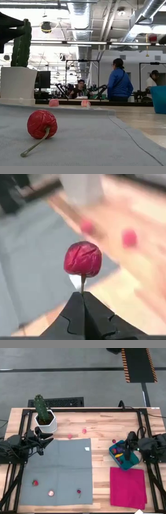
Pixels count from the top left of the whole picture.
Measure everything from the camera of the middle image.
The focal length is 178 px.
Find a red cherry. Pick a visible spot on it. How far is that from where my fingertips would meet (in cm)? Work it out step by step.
Where the fingertips would meet: pixel (81, 298), depth ≈ 10.9 cm
Red cherry: pixel (83, 258), depth ≈ 11.1 cm
Forward = object depth − fingertip depth = 11.1 − 10.9 = 0.2 cm
Right of the fingertips ≈ 0.1 cm
Down from the fingertips ≈ -2.5 cm
Straight-line distance = √(forward² + right² + down²) = √(0.2² + 0.1² + (-2.5)²) = 2.5 cm
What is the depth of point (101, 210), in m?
0.493
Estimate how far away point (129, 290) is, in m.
0.309
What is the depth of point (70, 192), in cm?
52.4
